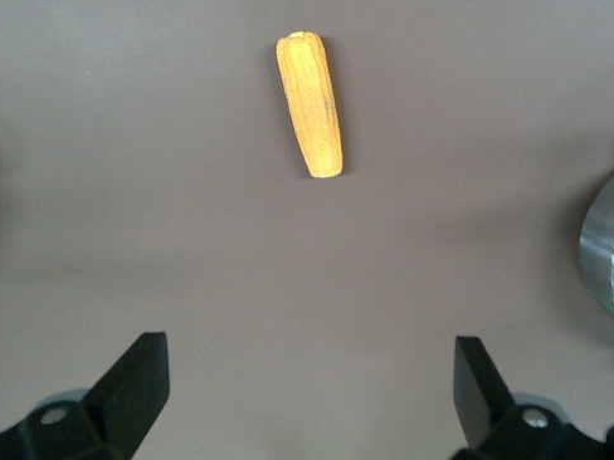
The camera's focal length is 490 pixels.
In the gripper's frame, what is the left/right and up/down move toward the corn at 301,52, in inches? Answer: left by 1.3 / up by 5.5
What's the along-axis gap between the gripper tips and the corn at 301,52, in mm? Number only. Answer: 345
